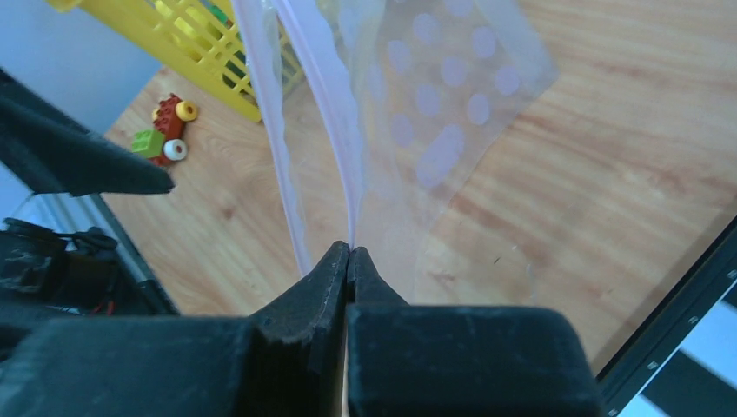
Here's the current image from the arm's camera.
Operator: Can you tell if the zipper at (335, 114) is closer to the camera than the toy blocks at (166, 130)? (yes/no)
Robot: yes
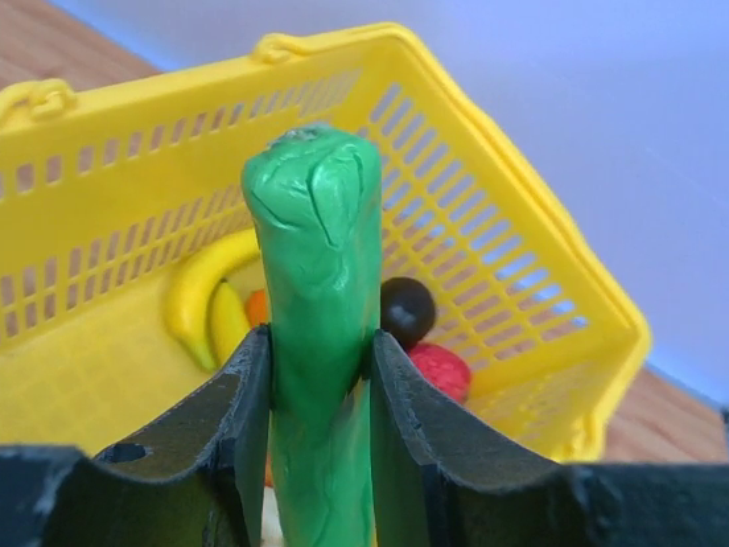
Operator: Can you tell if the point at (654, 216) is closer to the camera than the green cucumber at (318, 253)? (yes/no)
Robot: no
